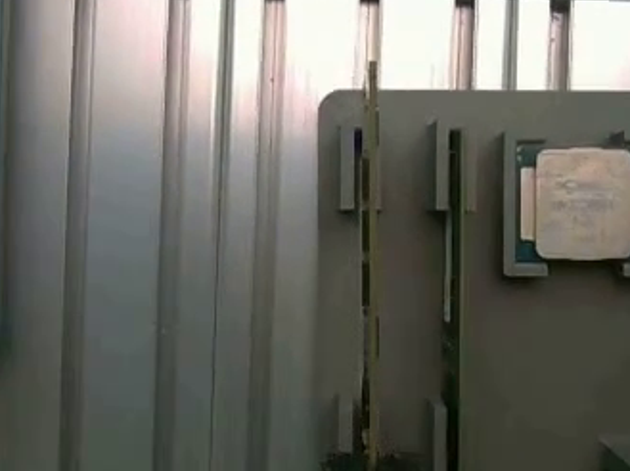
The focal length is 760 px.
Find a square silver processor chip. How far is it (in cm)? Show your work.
Pixel: (586, 194)
Opposite edges: (583, 148), (583, 259)
Apparent size = 259 - 148 = 111 px
Physical size ≈ 4.3 cm
Distance from the camera = focal length · physical size / apparent size = 760 · 4.3 / 111 = 29.4 cm
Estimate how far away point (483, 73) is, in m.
0.315
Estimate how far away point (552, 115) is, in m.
0.308
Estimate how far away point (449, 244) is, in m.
0.301
